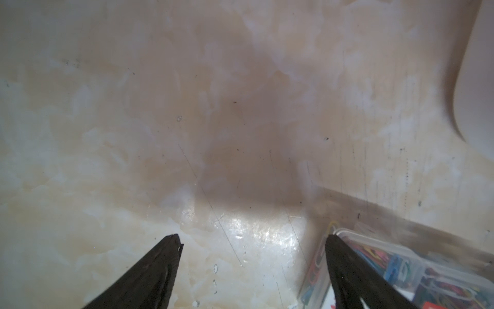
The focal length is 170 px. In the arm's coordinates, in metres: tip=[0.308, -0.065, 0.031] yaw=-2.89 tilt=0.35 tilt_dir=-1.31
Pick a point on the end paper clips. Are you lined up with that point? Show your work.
End paper clips: pixel (406, 267)
Spot straight below the gripper: (248, 225)
Error right in the picture: about 0.086 m
Error up in the picture: about -0.011 m
Picture right, in the arm's axes = (cos(yaw), sin(yaw)) = (cos(-2.89), sin(-2.89)) = (-0.969, -0.249)
Picture up, in the arm's axes = (-sin(yaw), cos(yaw)) = (0.249, -0.969)
Move = error right * picture right + error up * picture up = 0.086 * (-0.969, -0.249) + (-0.011) * (0.249, -0.969) = (-0.086, -0.011) m
Target = tip + move = (0.308, -0.065) + (-0.086, -0.011) = (0.222, -0.076) m
Length of the move = sqrt((-0.086)^2 + (-0.011)^2) = 0.087 m
Lined up (within 0.02 m)? 0.087 >= 0.02, so no
